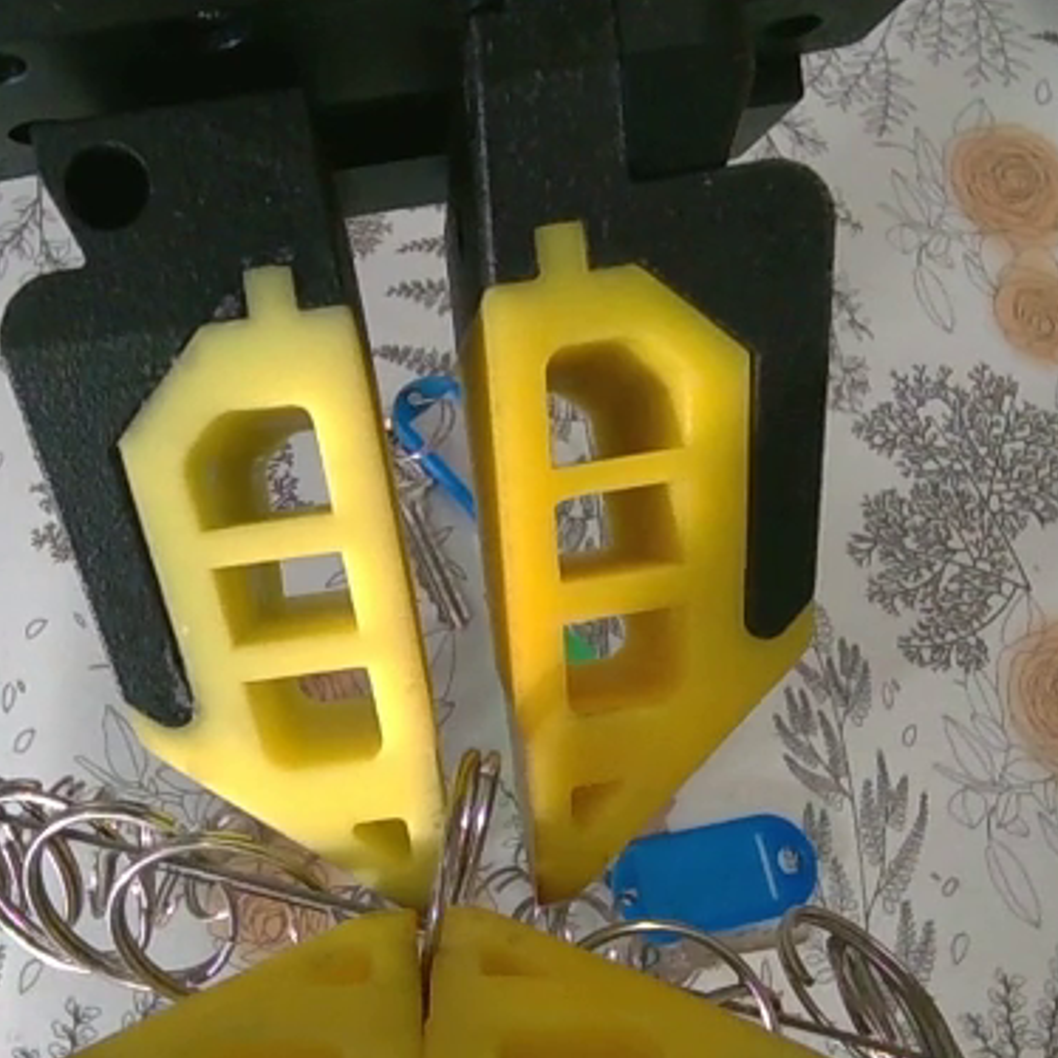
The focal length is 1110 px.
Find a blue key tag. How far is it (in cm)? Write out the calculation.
Pixel: (711, 872)
Edge pixels: (611, 899), (817, 862)
Apparent size = sqrt((817 - 611)^2 + (899 - 862)^2) = 209 px
Physical size: about 4.6 cm
Depth = focal length * physical size / apparent size = 1110 * 4.6 / 209 = 24.4 cm
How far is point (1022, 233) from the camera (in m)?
0.306
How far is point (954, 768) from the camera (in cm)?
25.8
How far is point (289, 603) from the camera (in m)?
0.099
